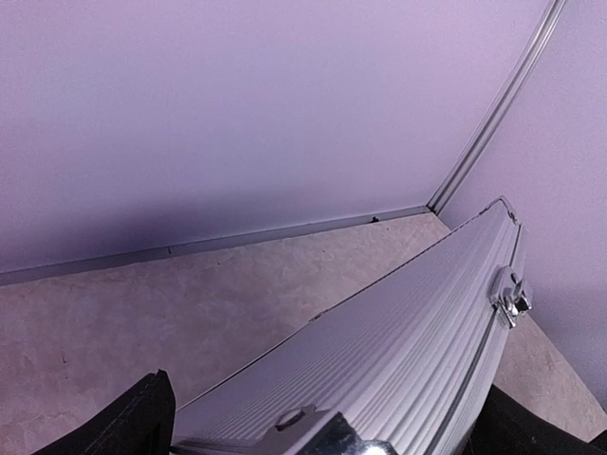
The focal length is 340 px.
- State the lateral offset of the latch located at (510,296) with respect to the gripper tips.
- 68 millimeters to the right.
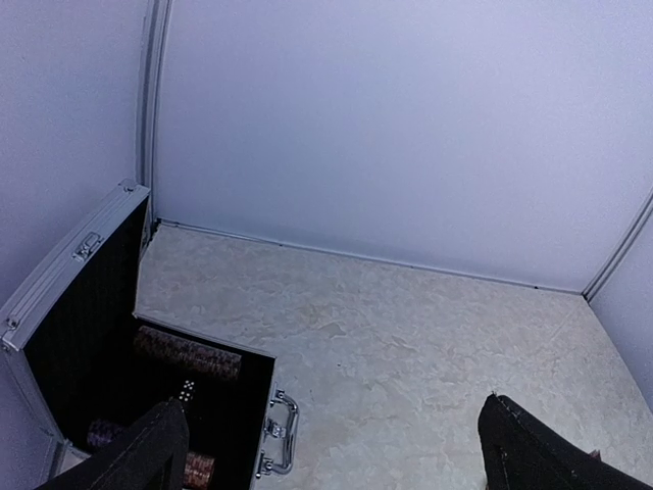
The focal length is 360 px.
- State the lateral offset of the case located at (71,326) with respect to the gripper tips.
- 221 millimeters to the left.
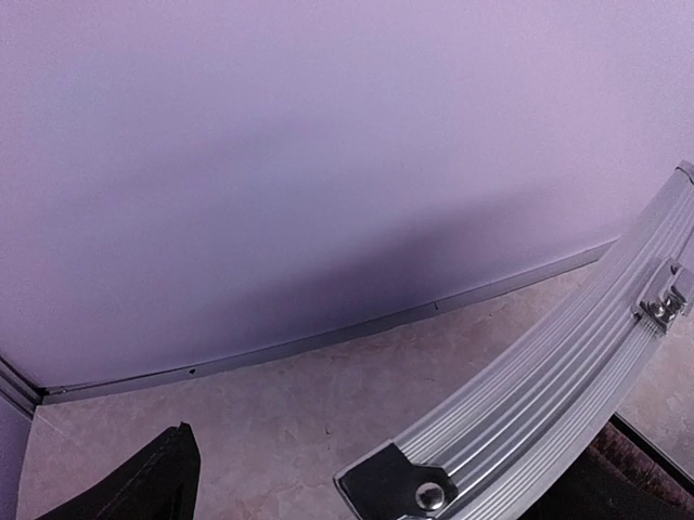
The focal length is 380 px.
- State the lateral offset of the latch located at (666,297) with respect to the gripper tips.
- 91 millimeters to the right.
